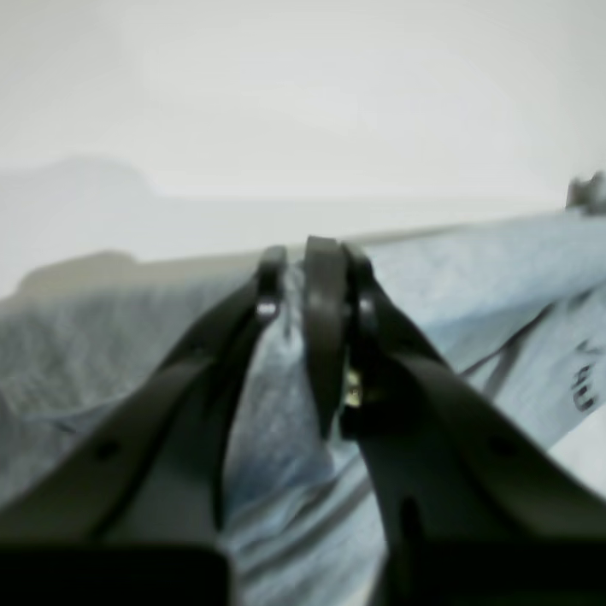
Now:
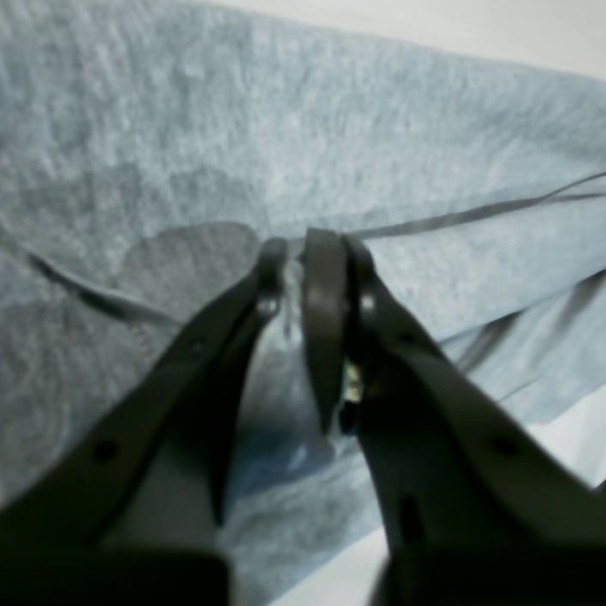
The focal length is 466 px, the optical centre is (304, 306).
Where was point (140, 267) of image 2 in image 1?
hidden
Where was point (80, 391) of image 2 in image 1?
hidden
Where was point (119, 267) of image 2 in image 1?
hidden
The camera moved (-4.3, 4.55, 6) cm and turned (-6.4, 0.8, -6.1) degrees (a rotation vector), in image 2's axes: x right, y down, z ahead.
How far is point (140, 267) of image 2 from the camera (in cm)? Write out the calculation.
In image 1: hidden, so can't triangulate
Depth by eye ≈ 13.1 cm
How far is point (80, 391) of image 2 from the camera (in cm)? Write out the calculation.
In image 1: hidden, so can't triangulate
Depth by eye ≈ 12.6 cm
